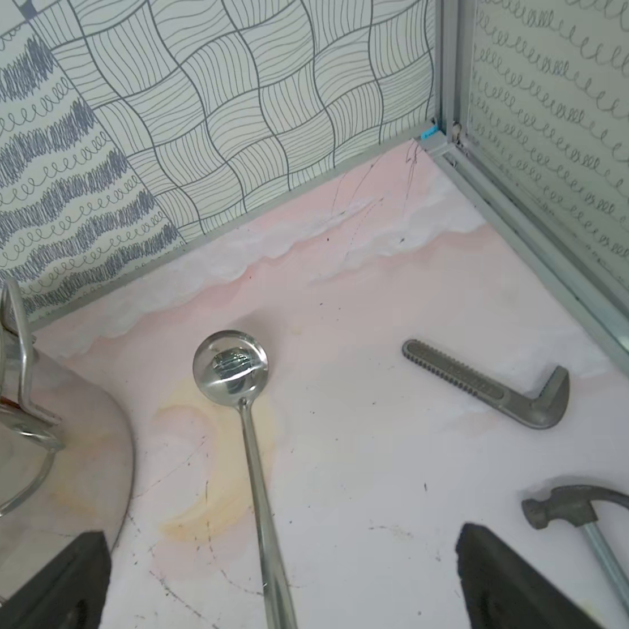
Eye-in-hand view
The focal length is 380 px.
<question>I need the approach-axis distance from the fingertips to the hammer at (581, 508). Roughly is fine.</question>
<answer>11 centimetres</answer>
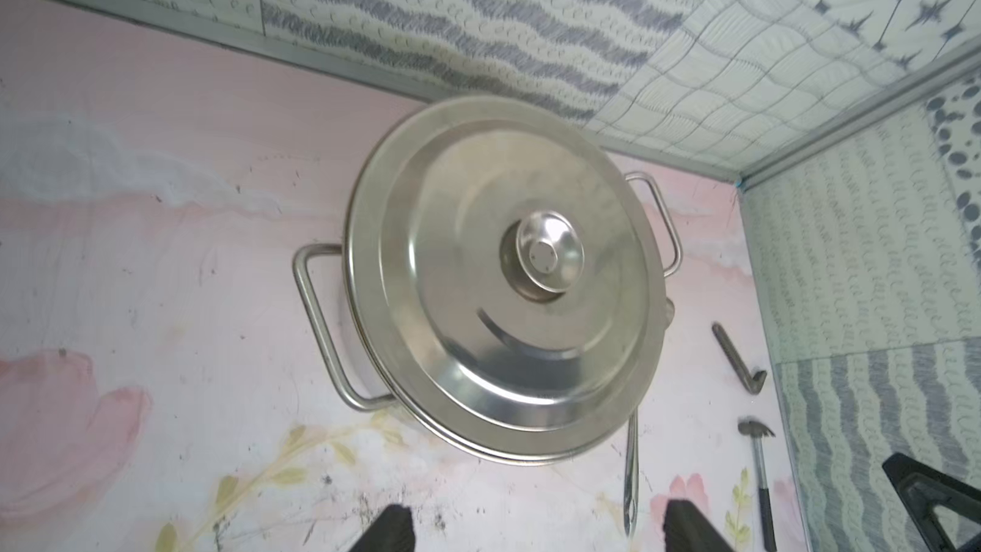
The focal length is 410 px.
<question>I need the approach-axis distance from the fingertips to the lid. Roughly is fine.</question>
<answer>19 centimetres</answer>
